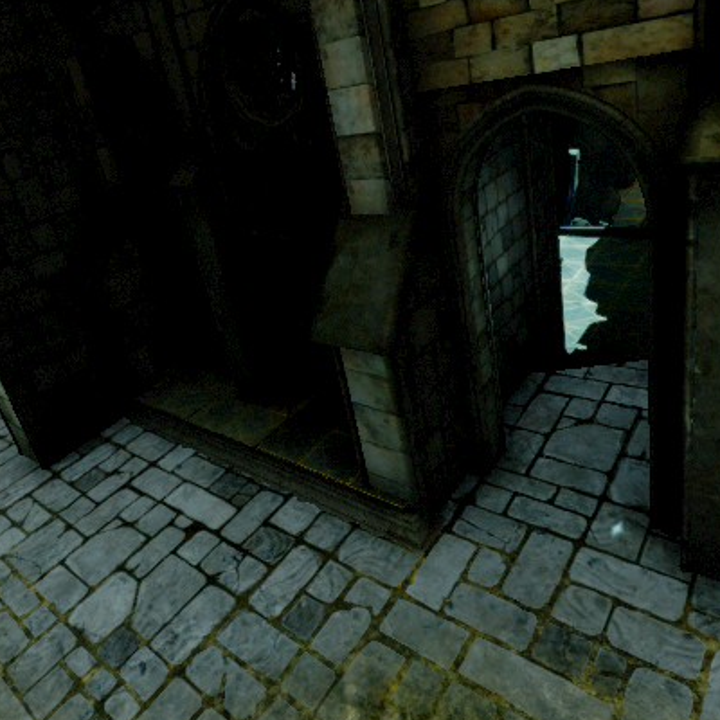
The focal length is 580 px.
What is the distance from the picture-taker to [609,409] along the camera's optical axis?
8.29 meters

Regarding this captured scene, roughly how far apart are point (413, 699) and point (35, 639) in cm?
411

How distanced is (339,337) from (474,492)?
2.77 m

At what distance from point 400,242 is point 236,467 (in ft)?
14.6

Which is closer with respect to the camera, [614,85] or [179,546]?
[614,85]

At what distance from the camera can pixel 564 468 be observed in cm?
746

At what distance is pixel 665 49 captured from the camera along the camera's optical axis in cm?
420

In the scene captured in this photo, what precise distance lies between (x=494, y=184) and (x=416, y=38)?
2688 millimetres

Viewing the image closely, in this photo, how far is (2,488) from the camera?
8.81m

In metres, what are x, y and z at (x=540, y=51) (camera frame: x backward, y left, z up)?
(-4.61, -1.44, 2.52)

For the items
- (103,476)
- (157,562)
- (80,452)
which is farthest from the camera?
(80,452)

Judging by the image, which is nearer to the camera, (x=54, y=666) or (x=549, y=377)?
(x=54, y=666)

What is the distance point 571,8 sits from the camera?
4.34 metres

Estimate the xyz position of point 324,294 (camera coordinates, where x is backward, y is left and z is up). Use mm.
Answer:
(-6005, 398, 713)

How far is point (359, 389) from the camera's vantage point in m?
6.48

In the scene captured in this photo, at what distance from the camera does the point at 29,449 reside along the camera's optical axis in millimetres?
9095

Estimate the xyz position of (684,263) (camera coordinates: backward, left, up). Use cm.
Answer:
(-500, -258, 82)

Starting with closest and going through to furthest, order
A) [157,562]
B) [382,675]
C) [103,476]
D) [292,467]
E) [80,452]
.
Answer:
[382,675]
[157,562]
[292,467]
[103,476]
[80,452]

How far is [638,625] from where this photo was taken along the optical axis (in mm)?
5740

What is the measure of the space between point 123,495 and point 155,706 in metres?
3.26

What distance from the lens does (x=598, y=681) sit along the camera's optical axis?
5390 millimetres

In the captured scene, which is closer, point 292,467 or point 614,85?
point 614,85

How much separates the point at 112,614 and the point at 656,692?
5.20 m
